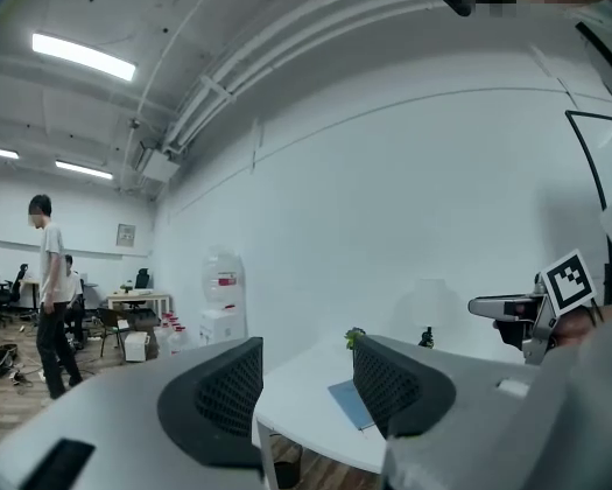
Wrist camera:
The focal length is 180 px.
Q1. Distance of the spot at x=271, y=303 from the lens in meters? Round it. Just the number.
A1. 1.2

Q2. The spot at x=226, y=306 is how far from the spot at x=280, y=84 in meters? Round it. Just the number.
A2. 2.3

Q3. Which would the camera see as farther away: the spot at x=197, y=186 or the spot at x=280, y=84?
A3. spot at x=197, y=186

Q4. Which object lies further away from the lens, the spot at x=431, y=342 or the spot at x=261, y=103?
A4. spot at x=261, y=103

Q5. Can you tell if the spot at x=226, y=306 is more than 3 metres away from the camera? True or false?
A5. false

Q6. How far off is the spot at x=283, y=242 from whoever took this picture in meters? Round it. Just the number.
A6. 1.2

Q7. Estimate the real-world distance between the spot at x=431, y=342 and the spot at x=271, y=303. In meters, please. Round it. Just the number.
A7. 1.0

